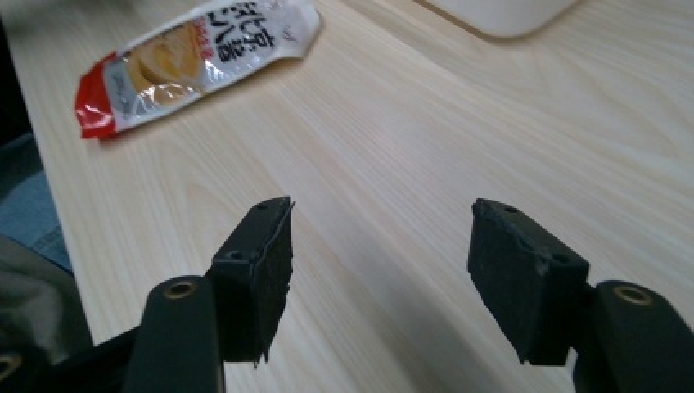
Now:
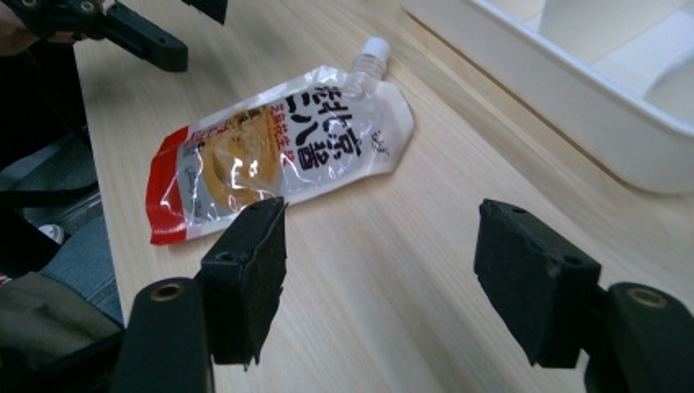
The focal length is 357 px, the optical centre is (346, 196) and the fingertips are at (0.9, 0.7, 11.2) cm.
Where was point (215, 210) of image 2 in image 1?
[142, 104]
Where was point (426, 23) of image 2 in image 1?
out of view
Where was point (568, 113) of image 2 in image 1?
out of view
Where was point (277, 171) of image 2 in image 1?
[199, 65]
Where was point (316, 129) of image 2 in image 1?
[233, 29]
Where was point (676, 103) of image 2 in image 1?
out of view
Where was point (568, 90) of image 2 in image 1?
out of view
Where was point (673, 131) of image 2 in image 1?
out of view
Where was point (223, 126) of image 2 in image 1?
[148, 40]
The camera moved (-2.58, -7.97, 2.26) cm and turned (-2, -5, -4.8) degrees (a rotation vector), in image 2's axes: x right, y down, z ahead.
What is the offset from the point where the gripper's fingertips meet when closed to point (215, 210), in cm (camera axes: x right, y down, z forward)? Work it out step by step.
Match in image 1: (142, 104)
Lens distortion: small
With the camera's turn undone = (142, 104) rotated by (2, 5, 4.8) degrees = (188, 80)
Disparity in y = 80 - 210 = -130 px
Pixels from centre = 80 - 196 = -116 px
Depth = (focal length · move down - pixels from centre · move ahead) / disparity = (357 · (-7.97) - (-116) · 2.26) / (-130) = (-2845.29 - (-262.16)) / (-130) = -2583.13 / (-130) = 19.9 cm
Right of the camera = (x - centre x) · depth / focal length = (215 - 346) · 19.9 / 357 = -7.3 cm
Down from the camera = (y - centre y) · depth / focal length = (210 - 196) · 19.9 / 357 = 0.8 cm
Offset = (right, down, depth) - fingertips = (-7.3, 0.8, 19.9) - (0.9, 0.7, 11.2) = (-8.2, 0.1, 8.7) cm
Between the fingers? no
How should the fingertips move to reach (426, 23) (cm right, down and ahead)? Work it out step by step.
Match in image 1: out of view, so can't triangulate
Estimated depth ≈ 23.3 cm
Right of the camera = (x - centre x) · depth / focal length = (426 - 346) · 23.3 / 357 = 5.2 cm
Down from the camera = (y - centre y) · depth / focal length = (23 - 196) · 23.3 / 357 = -11.3 cm
Offset = (right, down, depth) - fingertips = (5.2, -11.3, 23.3) - (0.9, 0.7, 11.2) = (4.3, -12.0, 12.1) cm
Between the fingers? no
